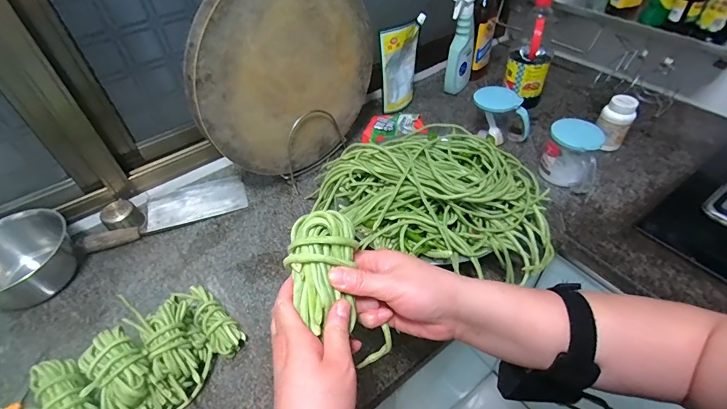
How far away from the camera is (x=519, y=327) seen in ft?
1.01

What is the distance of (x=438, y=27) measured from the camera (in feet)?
4.04

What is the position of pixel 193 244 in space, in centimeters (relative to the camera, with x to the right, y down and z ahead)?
(-32.0, 7.6, 70.2)

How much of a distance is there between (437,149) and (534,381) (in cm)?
40.8

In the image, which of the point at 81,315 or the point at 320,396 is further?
the point at 81,315

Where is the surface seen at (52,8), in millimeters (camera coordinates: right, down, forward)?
(-488, -307, 585)

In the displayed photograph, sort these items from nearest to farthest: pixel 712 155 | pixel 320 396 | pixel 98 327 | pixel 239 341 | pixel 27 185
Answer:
pixel 320 396 < pixel 239 341 < pixel 98 327 < pixel 27 185 < pixel 712 155

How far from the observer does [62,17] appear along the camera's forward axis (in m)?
0.60

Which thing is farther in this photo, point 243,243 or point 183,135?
point 183,135

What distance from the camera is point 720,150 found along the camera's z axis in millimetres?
795

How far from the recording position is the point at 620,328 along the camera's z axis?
0.30m

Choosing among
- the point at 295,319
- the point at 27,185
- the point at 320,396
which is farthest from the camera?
the point at 27,185

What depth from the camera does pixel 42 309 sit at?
62.4 centimetres

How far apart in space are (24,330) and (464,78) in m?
1.06

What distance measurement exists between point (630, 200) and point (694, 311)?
0.48m

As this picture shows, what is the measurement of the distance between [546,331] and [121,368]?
48.4cm

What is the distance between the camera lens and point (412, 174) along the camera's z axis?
61.4cm

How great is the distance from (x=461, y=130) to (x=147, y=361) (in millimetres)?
665

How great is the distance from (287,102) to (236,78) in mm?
115

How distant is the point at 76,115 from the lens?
24.98 inches

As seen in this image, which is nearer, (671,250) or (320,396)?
(320,396)

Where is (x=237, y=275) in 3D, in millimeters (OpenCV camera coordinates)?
(-219, 123, 650)

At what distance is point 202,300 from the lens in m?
0.57
